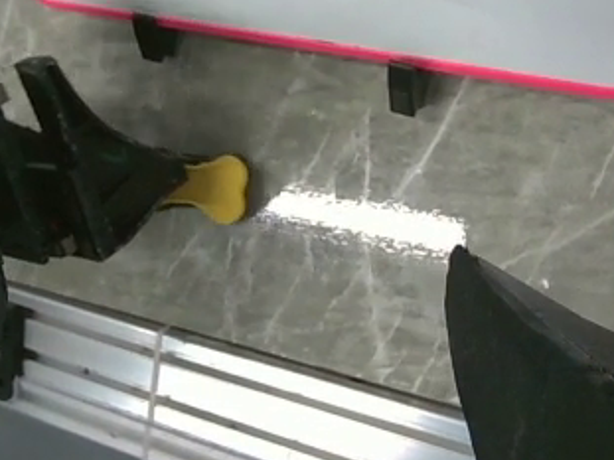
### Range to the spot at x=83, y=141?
Somewhere near 0.358 metres.

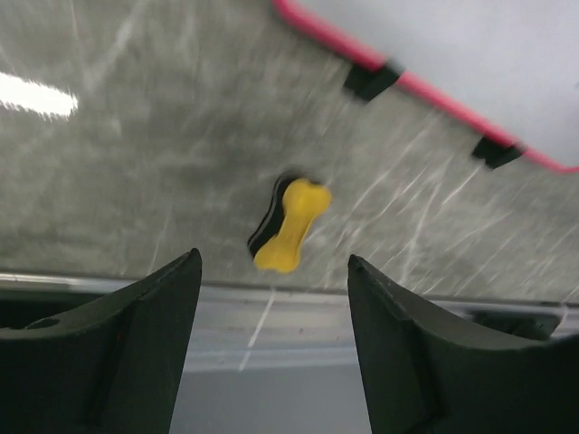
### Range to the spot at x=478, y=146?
Somewhere near 0.307 metres.

